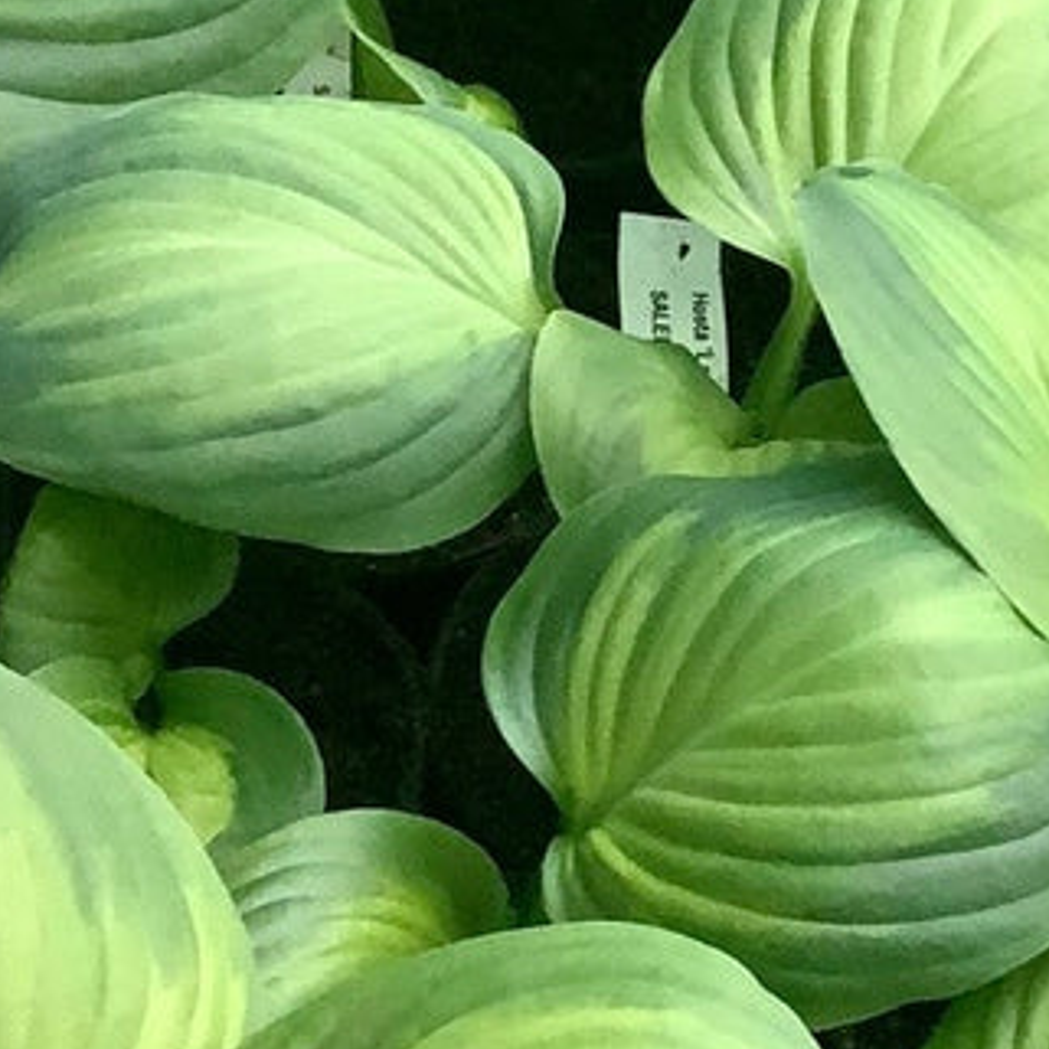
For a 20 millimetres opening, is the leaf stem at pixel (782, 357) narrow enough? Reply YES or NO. YES.
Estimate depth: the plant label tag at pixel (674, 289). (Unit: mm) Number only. 725
